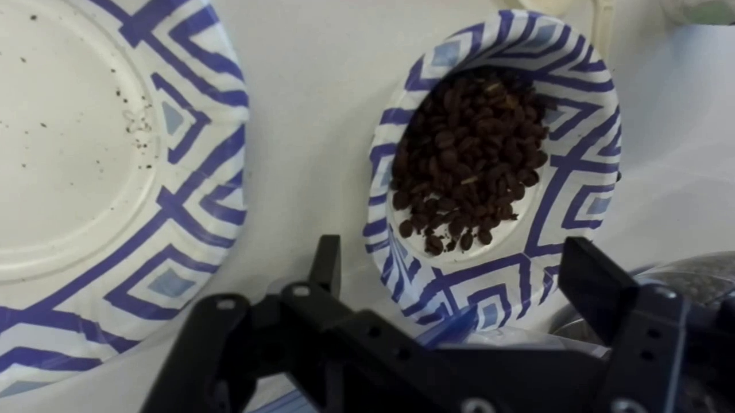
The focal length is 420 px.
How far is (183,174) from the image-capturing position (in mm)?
147

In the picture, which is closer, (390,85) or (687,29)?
(390,85)

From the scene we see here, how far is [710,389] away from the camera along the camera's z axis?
0.114m

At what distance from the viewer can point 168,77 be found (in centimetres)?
13.8

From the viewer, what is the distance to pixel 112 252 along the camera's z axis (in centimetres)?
15.1

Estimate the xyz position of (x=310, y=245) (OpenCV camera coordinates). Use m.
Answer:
(-0.028, 0.017, 0.195)

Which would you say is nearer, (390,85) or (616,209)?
(390,85)

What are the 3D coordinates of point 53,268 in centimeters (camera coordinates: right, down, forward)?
(-11.0, 2.1, 14.7)

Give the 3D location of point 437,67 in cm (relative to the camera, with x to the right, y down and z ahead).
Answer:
(2.5, -5.2, 15.6)

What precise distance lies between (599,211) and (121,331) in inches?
8.79

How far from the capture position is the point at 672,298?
0.113 m

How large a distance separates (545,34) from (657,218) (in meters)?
0.212

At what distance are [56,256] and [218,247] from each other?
6.0cm

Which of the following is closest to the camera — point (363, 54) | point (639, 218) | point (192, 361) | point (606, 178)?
point (192, 361)

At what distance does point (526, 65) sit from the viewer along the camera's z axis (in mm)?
195

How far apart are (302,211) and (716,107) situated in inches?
12.22

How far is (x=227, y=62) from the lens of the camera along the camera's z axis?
124mm

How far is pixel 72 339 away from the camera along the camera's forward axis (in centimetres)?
13.0

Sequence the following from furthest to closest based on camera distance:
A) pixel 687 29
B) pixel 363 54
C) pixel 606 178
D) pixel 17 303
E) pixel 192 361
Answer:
pixel 687 29
pixel 606 178
pixel 363 54
pixel 17 303
pixel 192 361

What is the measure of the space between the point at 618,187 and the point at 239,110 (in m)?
0.255

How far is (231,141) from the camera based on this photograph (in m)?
0.131

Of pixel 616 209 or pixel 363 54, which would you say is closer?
pixel 363 54

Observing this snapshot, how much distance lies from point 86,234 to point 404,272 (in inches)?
4.84
